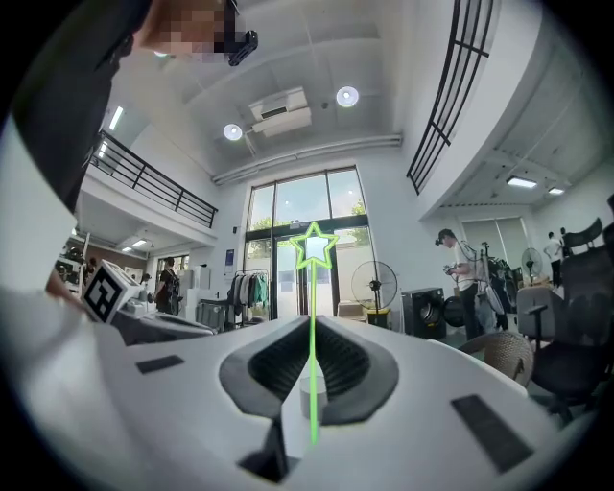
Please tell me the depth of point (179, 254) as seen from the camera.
about 4.64 meters
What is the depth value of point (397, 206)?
about 3.25 meters
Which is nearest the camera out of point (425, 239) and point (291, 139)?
point (425, 239)
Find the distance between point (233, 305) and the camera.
about 3.15 meters
